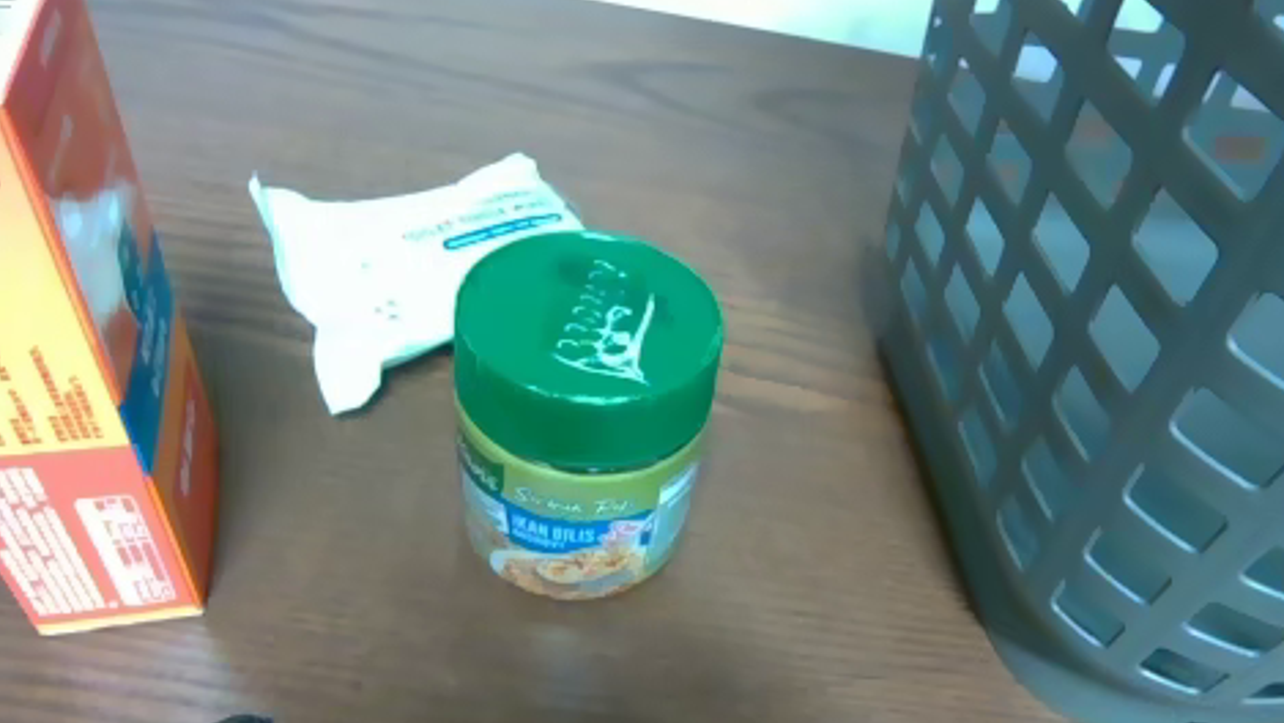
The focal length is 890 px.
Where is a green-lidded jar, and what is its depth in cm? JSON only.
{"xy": [581, 414], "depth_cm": 19.9}
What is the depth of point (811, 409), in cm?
33.0
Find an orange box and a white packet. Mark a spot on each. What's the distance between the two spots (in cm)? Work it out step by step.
Orange box: pixel (28, 349), depth: about 16.5 cm
White packet: pixel (398, 236), depth: about 29.5 cm
Difference in the image plane: about 5.8 cm
Depth difference = 29.5 - 16.5 = 13.0 cm
Distance = sqrt(difference in the image plane^2 + depth difference^2) = sqrt(5.8^2 + 13.0^2) = 14.2 cm
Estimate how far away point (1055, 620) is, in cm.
23.1
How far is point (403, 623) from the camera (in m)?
0.243
